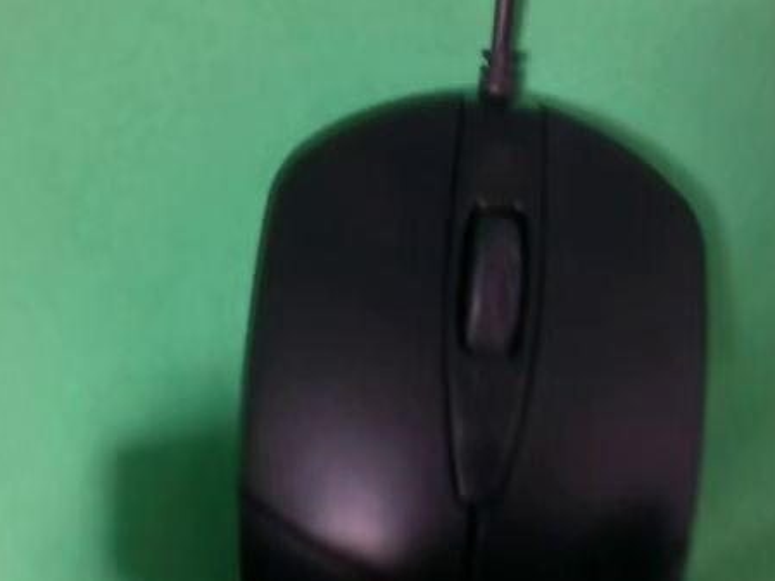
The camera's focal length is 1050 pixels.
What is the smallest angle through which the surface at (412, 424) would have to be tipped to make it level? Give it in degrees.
8 deg.
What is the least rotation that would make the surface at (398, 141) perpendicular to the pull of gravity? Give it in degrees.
31 deg.
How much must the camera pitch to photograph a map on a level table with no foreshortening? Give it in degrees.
5 deg.
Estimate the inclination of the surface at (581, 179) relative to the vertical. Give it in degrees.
64 deg.
